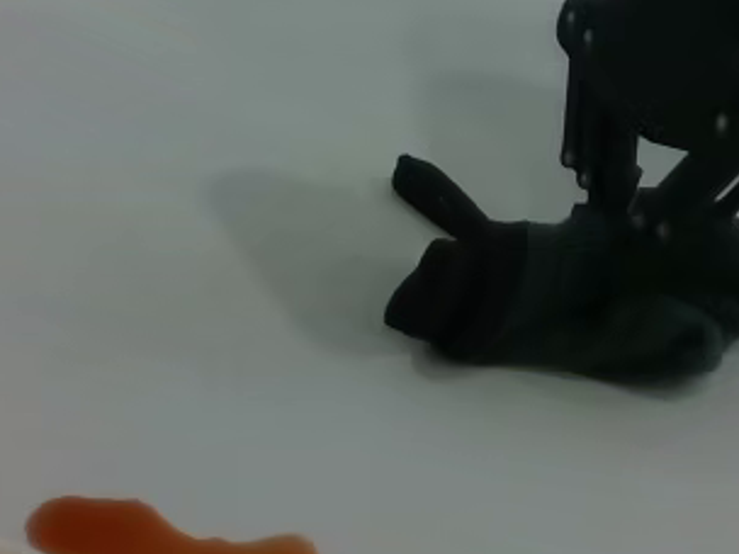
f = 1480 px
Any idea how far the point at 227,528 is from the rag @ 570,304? about 12.1 cm
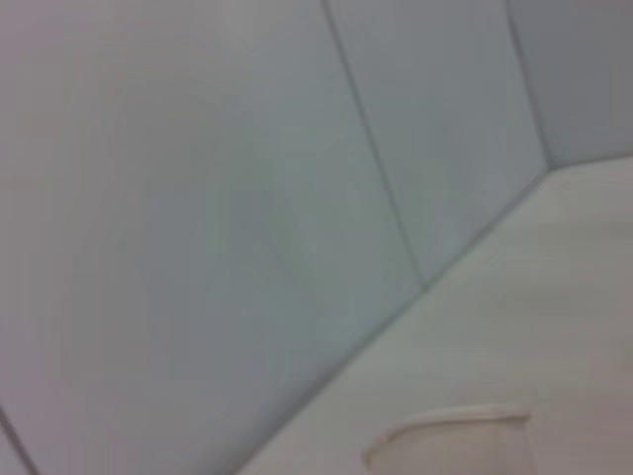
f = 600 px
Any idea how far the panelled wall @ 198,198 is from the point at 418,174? about 28.1 cm
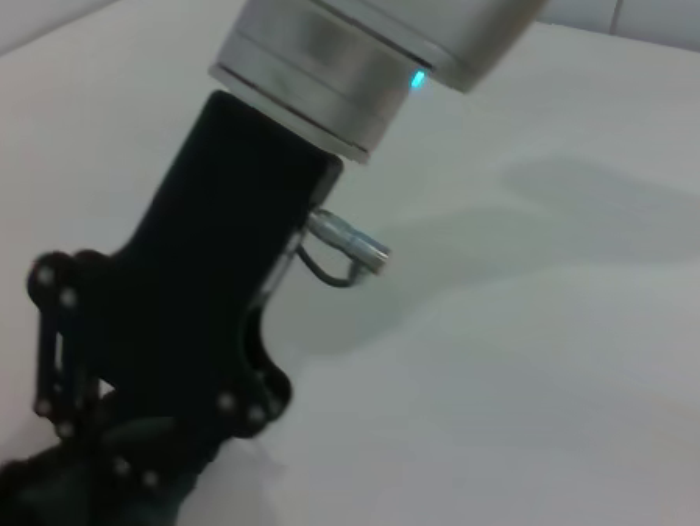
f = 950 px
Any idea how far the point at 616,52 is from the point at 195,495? about 59.7 cm
